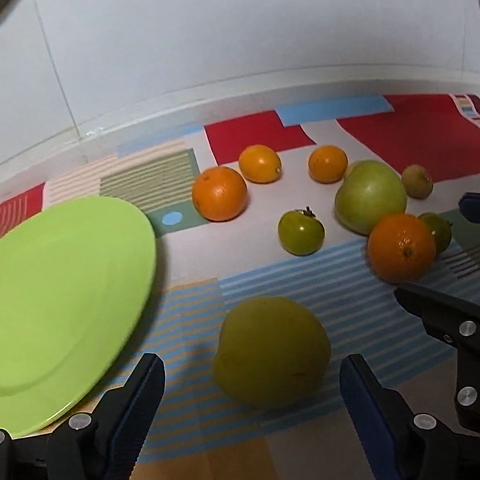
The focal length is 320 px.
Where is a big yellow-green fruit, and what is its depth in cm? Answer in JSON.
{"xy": [271, 360], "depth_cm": 11.5}
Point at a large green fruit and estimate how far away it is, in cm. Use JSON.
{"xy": [372, 192], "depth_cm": 17.8}
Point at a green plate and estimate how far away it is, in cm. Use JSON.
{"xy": [38, 321], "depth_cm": 18.9}
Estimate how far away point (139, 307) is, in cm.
16.7
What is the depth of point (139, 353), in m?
0.17
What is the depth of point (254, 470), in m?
0.12
